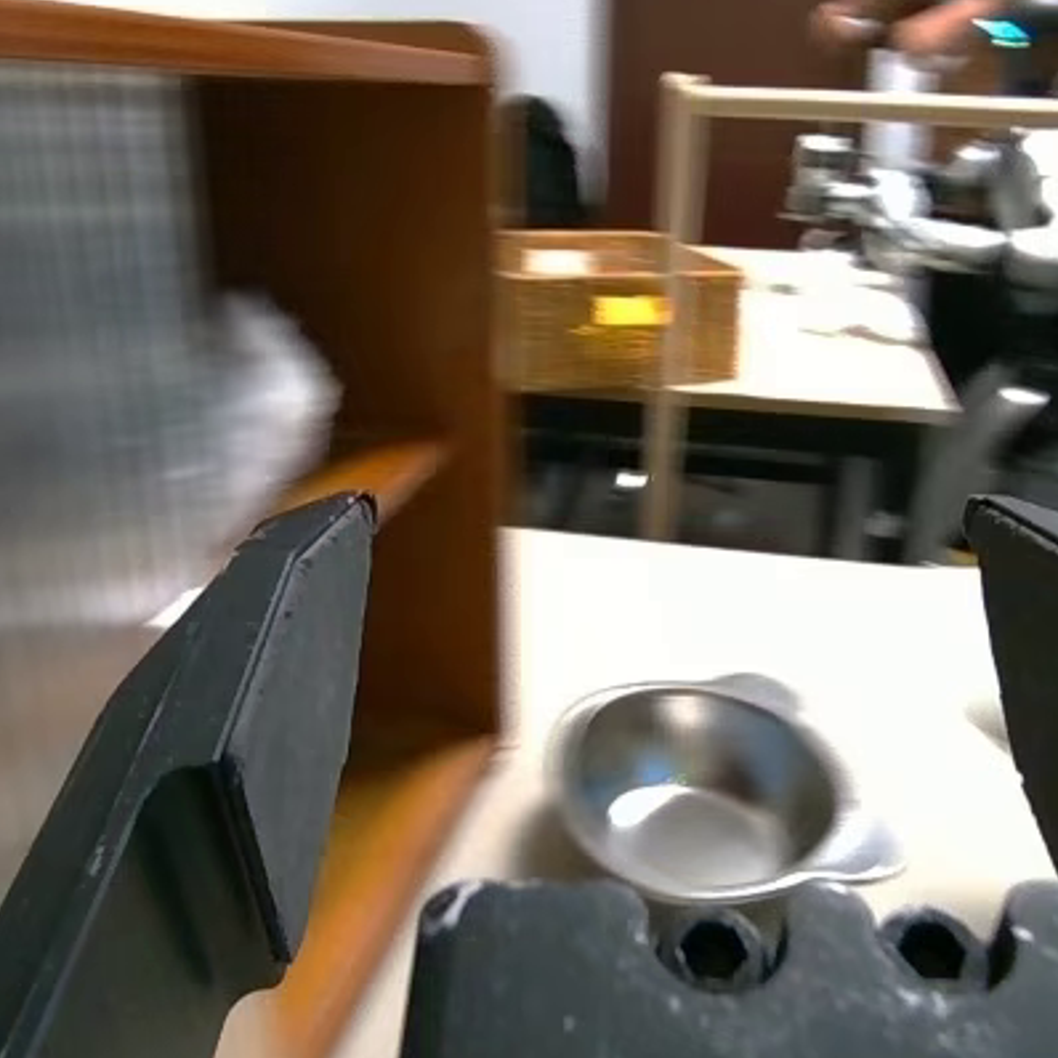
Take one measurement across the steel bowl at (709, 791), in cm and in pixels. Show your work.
Actual size: about 12.1 cm
Opposite edges: (559, 804), (850, 780)
Size in the image = sqrt((850 - 559)^2 + (804 - 780)^2) = 292 px
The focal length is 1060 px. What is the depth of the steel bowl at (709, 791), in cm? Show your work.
Distance from the camera = focal length * actual size / size in the image = 1060 * 12.1 / 292 = 43.9 cm
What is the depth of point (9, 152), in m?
0.20
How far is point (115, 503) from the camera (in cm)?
23.4
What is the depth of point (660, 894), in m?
0.37
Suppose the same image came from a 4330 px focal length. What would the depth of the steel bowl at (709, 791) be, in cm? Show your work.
Distance from the camera = focal length * actual size / size in the image = 4330 * 12.1 / 292 = 179.4 cm
